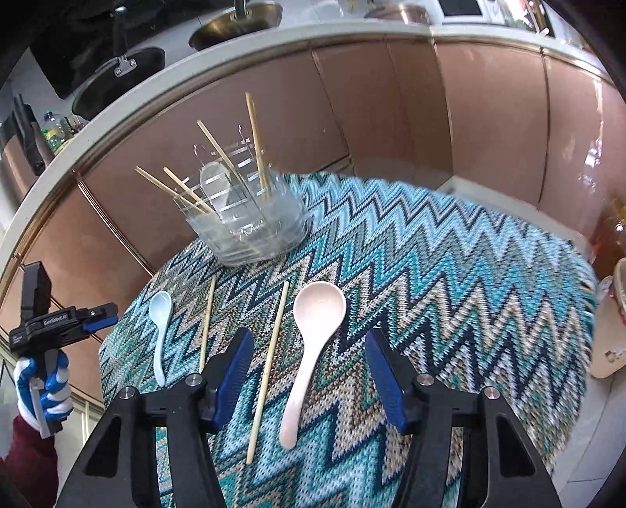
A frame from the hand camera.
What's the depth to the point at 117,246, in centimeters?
It's 37.8 cm away.
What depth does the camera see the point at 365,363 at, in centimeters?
Around 18.2 cm.
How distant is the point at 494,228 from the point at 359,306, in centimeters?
My estimate is 19.1 cm.
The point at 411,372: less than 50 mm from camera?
nope
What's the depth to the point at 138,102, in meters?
That's 0.267 m.
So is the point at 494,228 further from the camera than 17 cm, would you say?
yep
